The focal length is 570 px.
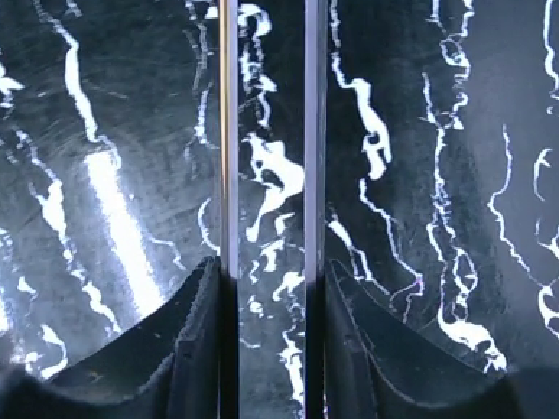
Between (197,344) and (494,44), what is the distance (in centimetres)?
23.8

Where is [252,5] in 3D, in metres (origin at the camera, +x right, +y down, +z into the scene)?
(-0.013, -0.100, 0.273)

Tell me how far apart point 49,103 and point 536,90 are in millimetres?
248

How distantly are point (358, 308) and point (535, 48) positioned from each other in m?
0.220

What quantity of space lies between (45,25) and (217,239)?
14.1 centimetres

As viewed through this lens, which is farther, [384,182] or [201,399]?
[384,182]

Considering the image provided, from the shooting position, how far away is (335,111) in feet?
0.939

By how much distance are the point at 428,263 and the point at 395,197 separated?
0.042 m

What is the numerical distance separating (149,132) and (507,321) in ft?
0.727

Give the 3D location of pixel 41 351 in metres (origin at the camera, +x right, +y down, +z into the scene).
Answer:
(-0.143, 0.085, 0.340)

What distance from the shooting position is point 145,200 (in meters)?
0.307

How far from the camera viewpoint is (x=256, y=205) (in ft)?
0.997

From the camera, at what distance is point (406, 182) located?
0.969 feet

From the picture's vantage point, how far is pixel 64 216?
31.2 centimetres

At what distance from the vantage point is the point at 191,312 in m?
0.105

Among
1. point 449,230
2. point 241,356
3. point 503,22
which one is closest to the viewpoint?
point 503,22

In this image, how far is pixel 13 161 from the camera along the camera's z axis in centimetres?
30.4

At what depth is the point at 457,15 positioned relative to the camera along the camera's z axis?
26.9 cm

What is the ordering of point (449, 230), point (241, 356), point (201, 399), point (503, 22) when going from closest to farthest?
point (201, 399)
point (503, 22)
point (449, 230)
point (241, 356)

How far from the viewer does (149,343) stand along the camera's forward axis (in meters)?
0.091

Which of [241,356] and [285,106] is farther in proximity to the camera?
[241,356]

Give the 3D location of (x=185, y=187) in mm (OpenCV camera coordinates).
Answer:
(-50, -12, 303)

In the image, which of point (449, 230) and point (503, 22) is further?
point (449, 230)
